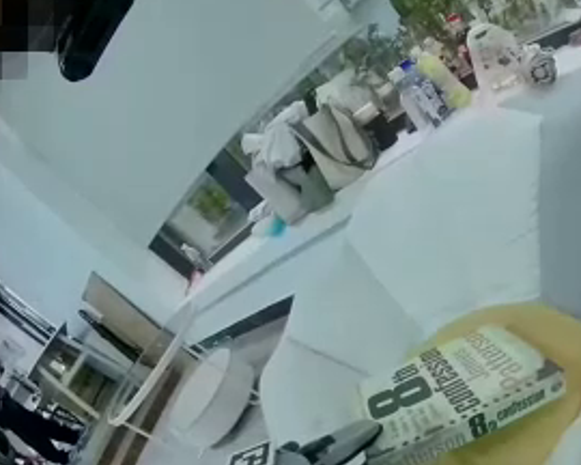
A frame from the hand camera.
Measured from the camera, the book @ column 465, row 399 is 312 millimeters away.
Between pixel column 106, row 147 and the cushion @ column 532, row 455, the object deeper in the scene is pixel column 106, row 147.
In this image, the depth of pixel column 526, row 192 is roughly 467 millimeters.
Checking pixel column 102, row 136 against pixel column 168, row 110, the one with less depth is pixel column 168, row 110.
Relative to the camera, pixel column 465, row 91 sits at a depth of 901 millimeters.
The depth of pixel column 532, row 336 is 369 millimeters.
